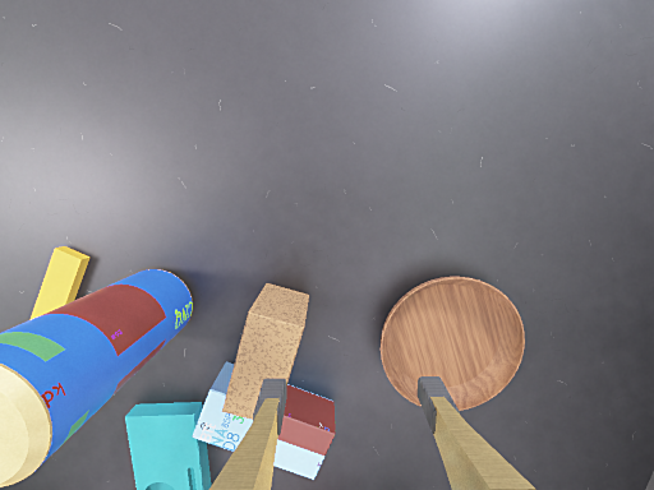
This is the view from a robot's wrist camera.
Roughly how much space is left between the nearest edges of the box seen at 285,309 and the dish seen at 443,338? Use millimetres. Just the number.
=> 58
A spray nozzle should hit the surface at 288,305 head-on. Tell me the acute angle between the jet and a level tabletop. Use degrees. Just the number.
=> 0
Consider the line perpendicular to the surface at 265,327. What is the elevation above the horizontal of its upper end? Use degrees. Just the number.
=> 90
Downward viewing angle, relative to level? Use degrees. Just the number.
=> 80
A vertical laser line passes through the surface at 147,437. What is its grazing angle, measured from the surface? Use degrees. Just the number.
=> 90
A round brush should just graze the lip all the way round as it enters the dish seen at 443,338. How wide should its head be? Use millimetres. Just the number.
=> 103
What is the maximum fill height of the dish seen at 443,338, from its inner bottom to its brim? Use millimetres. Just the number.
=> 15
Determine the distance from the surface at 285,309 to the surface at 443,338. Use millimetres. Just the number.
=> 129
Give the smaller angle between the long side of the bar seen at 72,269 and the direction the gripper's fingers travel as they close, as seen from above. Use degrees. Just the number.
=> 64
